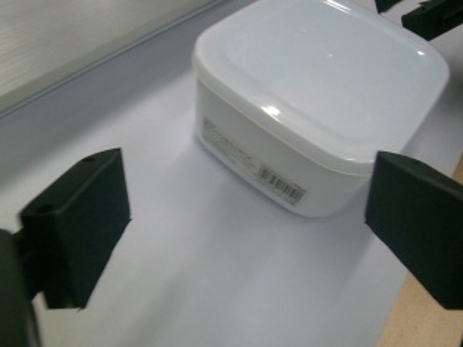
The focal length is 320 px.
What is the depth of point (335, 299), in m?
0.163
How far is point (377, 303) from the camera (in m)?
0.165
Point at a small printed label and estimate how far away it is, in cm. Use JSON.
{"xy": [284, 187], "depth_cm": 17.2}
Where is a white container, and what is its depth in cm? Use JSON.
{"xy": [322, 81], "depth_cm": 16.3}
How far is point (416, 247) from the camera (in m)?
0.081
